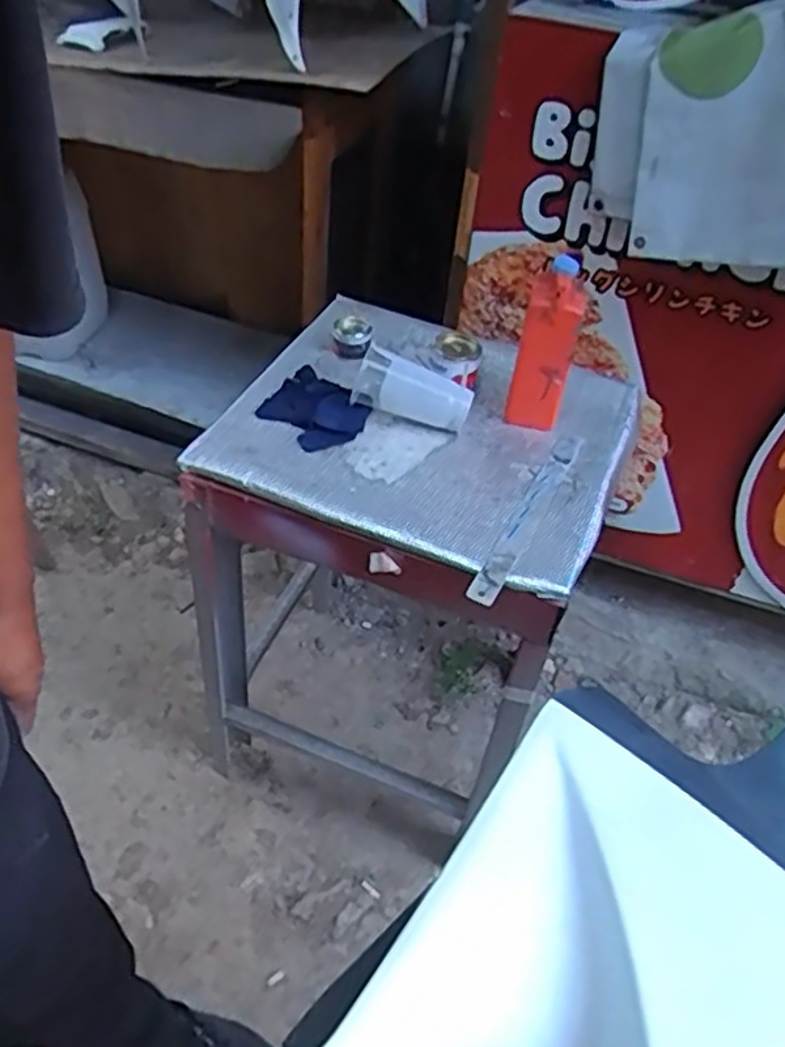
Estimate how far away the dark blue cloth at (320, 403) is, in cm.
110.3
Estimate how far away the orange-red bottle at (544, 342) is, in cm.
107.5
